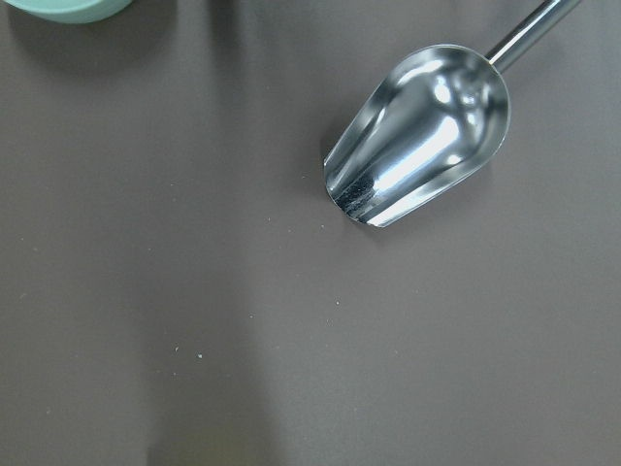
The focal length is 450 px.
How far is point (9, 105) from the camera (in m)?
0.359
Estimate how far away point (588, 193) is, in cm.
36.6
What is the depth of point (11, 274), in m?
0.358
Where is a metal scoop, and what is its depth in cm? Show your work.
Location: (430, 126)
Opposite edges: (406, 58), (501, 140)
Span in the image = √((501 - 406)² + (140 - 58)²) = 125 px
True span ≈ 9.4 cm
Distance = focal length × true span / span in the image = 450 × 9.4 / 125 = 33.8 cm
